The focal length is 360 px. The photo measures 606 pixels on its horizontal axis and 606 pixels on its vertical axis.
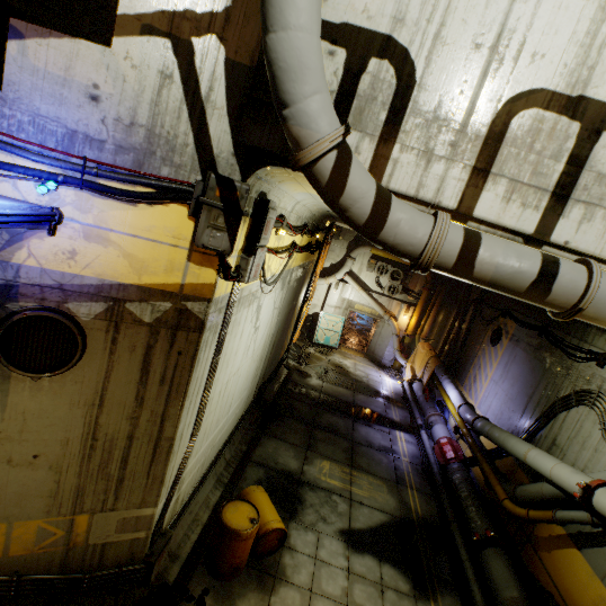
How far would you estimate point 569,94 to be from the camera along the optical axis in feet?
11.8

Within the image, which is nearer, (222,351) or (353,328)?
(222,351)

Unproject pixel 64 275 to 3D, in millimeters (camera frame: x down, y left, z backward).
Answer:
(-285, 2520, -3867)

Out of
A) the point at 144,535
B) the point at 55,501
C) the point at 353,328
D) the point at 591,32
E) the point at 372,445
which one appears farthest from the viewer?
the point at 353,328

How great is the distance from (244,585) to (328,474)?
14.0 ft

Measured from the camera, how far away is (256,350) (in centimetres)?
903

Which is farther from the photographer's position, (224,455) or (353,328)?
(353,328)

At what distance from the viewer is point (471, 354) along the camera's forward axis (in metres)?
16.5

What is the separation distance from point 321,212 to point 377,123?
22.3ft

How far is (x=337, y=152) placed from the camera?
10.8 feet

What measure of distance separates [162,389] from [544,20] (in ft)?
19.1

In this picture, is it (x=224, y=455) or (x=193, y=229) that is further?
(x=224, y=455)

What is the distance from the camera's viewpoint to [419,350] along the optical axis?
791 inches

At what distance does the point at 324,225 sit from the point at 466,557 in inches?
457

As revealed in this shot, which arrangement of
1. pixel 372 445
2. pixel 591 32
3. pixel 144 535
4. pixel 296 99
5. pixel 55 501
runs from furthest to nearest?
pixel 372 445
pixel 144 535
pixel 55 501
pixel 591 32
pixel 296 99

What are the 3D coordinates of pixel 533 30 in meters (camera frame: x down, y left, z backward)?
(-2.63, -2.24, -3.56)

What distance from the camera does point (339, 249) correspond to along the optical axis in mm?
21995

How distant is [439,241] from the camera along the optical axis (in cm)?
337

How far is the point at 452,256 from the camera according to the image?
11.3 ft

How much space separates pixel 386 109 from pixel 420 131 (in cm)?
42

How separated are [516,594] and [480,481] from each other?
4.92 m

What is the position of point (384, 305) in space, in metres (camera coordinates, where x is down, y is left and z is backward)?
(0.21, -4.99, -21.84)

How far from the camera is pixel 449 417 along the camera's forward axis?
16351 mm
